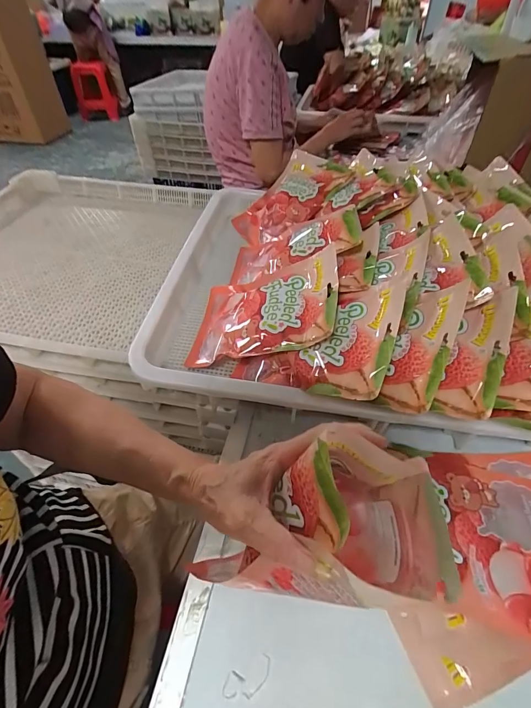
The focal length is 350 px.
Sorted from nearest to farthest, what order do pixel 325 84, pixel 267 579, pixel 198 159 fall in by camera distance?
pixel 267 579 < pixel 325 84 < pixel 198 159

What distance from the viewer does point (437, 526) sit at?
7.80 inches

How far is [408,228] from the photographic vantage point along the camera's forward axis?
519mm

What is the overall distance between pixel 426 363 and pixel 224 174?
102.9cm

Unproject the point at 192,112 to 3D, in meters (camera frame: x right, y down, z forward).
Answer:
(-0.283, -0.937, 1.367)

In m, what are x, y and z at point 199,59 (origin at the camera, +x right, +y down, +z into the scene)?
(-0.426, -1.891, 2.265)

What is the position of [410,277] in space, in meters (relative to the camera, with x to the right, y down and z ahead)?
(0.171, -0.090, 0.415)

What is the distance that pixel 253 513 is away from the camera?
225 millimetres

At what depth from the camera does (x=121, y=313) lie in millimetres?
617

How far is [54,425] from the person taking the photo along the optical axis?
1.022ft

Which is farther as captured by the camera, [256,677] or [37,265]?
[37,265]

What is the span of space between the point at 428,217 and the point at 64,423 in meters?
0.534

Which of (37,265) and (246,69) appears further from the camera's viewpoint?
(246,69)

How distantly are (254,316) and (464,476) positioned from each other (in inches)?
12.21

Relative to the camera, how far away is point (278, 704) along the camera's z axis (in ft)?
0.928

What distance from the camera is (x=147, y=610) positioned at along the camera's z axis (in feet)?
1.340

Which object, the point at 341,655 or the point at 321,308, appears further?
the point at 321,308

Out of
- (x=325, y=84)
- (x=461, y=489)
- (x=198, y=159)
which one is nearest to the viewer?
(x=461, y=489)

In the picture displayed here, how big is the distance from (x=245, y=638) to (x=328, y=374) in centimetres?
25.0

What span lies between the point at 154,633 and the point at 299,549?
1.035 ft

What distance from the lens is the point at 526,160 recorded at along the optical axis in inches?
37.73

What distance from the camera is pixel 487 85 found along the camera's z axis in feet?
3.041

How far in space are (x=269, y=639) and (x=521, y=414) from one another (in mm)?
314
